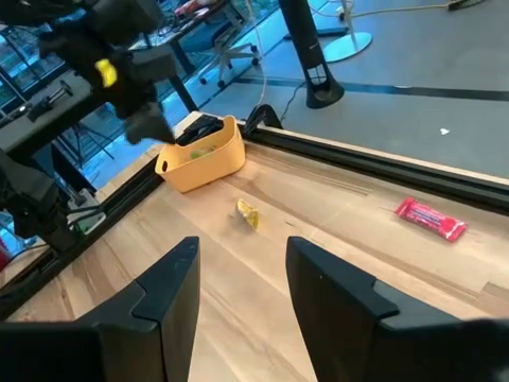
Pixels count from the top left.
**If someone behind the camera can't find the red candy at (413, 211), should I say check to the left or right of the yellow candy at (247, 211)?**
Right

**To crop this photo so the red candy at (413, 211) stays in but the yellow candy at (247, 211) is cut off, which side should I trim from, left or right?**
Left

